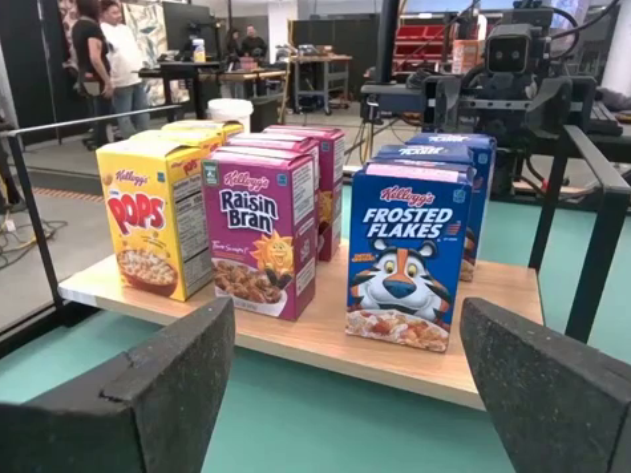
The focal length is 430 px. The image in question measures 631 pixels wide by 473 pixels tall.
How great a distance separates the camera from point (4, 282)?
206.7 centimetres

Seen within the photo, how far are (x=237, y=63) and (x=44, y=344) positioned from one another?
13.873ft

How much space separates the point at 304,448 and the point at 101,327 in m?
0.233

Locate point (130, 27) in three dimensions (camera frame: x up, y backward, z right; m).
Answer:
(1.822, -3.717, -1.610)

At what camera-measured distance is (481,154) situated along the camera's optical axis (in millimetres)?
341

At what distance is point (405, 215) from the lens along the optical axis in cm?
27.2

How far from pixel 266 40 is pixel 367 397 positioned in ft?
15.853

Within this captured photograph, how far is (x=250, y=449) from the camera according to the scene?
27.9cm

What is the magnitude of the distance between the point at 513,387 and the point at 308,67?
4917mm

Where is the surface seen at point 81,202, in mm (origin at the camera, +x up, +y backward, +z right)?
(248, -3124, -1718)

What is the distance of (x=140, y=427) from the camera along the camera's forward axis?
60 millimetres

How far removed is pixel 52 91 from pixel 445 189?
16.666 feet

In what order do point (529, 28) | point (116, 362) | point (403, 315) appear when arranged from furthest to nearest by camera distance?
point (529, 28) → point (403, 315) → point (116, 362)

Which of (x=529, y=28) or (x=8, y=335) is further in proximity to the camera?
(x=529, y=28)

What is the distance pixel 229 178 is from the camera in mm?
306

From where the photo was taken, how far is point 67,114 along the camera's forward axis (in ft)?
14.489

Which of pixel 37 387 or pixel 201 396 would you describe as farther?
pixel 37 387

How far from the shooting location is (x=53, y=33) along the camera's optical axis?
4.169 metres

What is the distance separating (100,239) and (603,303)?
2626mm

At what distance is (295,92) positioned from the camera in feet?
14.966

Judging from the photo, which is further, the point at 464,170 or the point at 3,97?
the point at 3,97

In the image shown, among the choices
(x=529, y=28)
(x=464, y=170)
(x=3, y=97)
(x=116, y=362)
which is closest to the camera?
(x=116, y=362)

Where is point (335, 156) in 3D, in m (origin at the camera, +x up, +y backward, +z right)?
(0.074, -0.397, 0.018)
